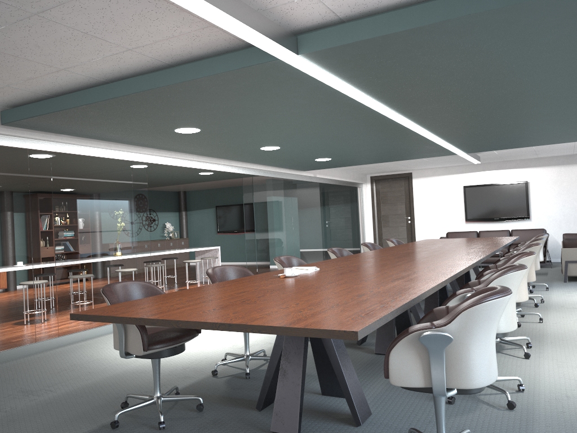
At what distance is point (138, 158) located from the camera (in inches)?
228

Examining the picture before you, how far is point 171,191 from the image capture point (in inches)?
584

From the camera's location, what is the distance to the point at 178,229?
49.3ft

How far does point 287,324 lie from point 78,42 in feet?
7.31

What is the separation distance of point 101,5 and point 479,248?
4.17 m

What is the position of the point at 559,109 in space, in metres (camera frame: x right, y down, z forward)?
(2.62, -1.03, 4.83)

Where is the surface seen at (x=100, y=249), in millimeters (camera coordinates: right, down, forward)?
(-1988, 348, 5272)

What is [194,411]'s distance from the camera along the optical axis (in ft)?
9.51

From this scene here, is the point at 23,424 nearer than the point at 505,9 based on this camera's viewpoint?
No

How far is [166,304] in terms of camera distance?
2.36 m

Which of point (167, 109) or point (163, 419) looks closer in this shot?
point (163, 419)

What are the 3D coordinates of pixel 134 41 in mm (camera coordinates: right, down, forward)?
(-916, -1043, 2980)

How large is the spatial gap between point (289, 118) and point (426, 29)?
7.00ft

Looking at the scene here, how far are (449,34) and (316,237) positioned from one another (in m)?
7.34

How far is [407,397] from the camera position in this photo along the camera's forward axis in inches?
116

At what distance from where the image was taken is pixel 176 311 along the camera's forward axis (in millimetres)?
2149

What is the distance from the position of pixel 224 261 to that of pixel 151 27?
472 inches

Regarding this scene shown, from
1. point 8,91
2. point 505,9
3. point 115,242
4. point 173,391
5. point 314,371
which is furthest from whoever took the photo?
point 115,242

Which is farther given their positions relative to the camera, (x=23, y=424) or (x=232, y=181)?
(x=232, y=181)

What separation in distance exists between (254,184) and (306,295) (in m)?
5.67

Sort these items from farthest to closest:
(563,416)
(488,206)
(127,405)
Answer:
(488,206), (127,405), (563,416)

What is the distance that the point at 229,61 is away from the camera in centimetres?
313

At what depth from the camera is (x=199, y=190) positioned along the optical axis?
14895 millimetres
